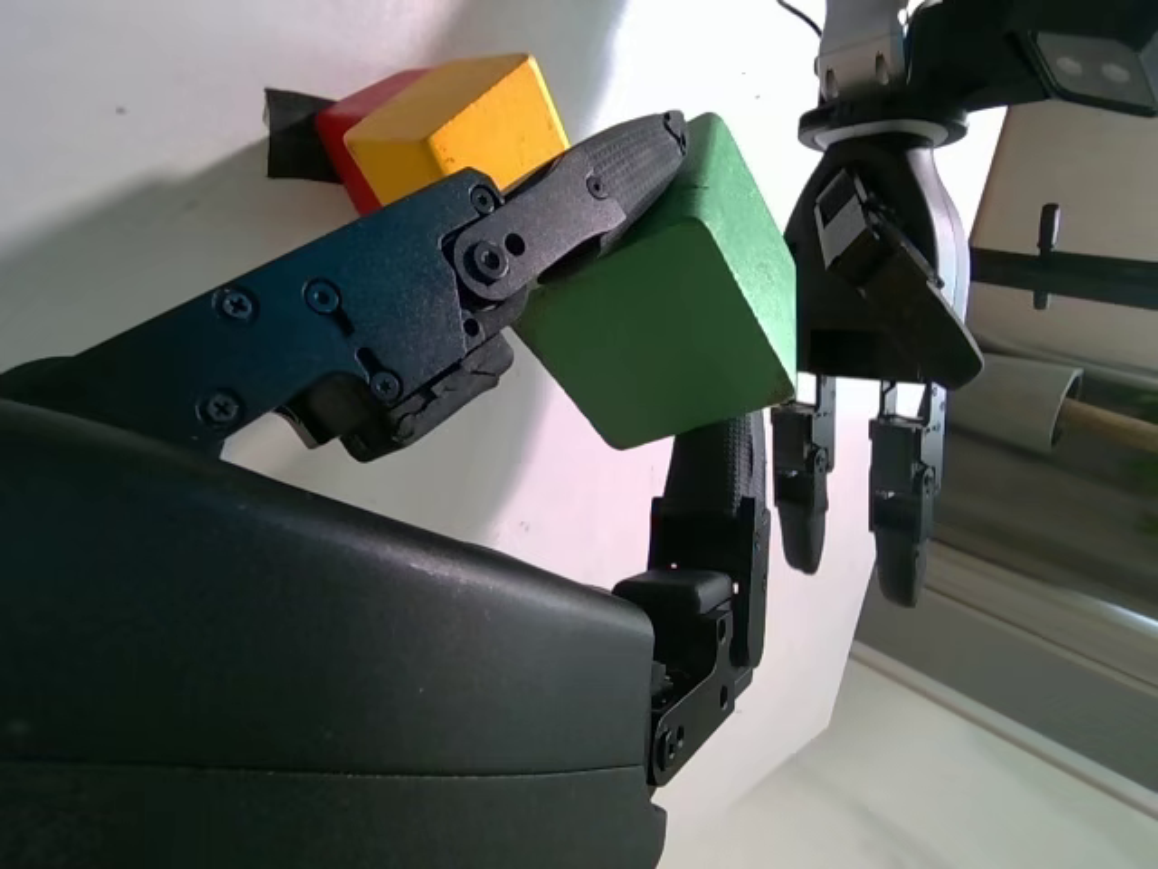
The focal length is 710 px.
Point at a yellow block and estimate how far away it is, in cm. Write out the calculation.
Pixel: (480, 113)
Opposite edges: (360, 171), (548, 96)
Span in the image = √((548 − 360)² + (171 − 96)²) = 202 px
True span ≈ 6.0 cm
Distance = focal length × true span ÷ span in the image = 710 × 6.0 ÷ 202 = 21.1 cm
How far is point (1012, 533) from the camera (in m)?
1.766
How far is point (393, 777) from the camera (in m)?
0.063
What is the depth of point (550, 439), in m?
0.391
